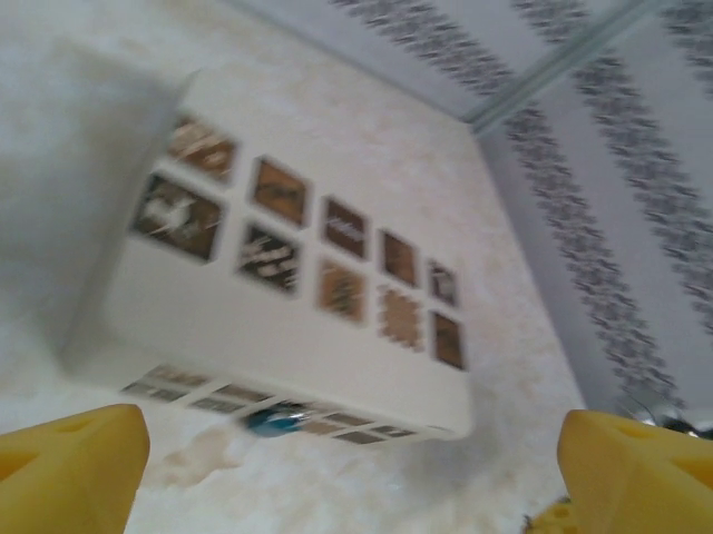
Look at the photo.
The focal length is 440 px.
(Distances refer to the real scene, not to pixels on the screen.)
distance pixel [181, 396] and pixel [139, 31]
299 mm
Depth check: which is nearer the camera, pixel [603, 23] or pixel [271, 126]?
pixel [271, 126]
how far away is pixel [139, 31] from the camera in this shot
355 mm
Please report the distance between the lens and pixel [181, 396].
240 mm
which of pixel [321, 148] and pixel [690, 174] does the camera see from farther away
pixel [690, 174]
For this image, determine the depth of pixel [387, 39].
616 mm
